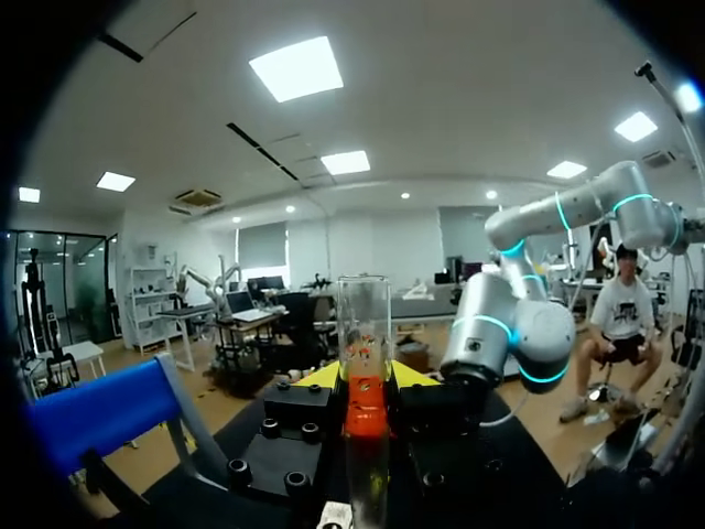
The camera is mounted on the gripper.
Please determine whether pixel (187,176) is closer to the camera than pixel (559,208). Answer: No.
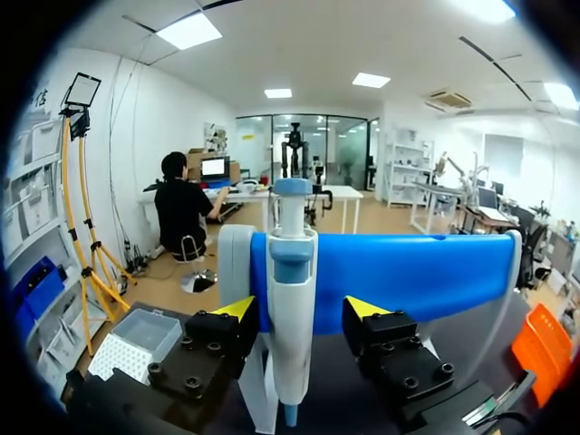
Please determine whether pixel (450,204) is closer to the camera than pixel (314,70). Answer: No.
